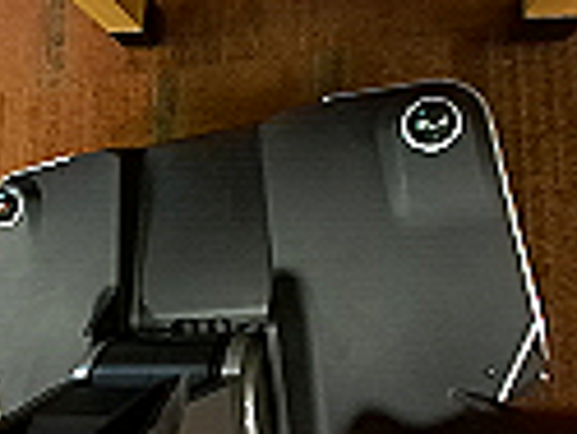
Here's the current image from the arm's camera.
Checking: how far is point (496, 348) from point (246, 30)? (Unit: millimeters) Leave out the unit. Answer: 670
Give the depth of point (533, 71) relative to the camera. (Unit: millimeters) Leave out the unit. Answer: 683
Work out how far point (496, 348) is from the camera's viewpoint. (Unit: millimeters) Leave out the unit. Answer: 389
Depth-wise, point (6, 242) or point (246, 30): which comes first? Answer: point (6, 242)
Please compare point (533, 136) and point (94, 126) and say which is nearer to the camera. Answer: point (533, 136)
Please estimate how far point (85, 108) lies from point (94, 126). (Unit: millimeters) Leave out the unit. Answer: 48
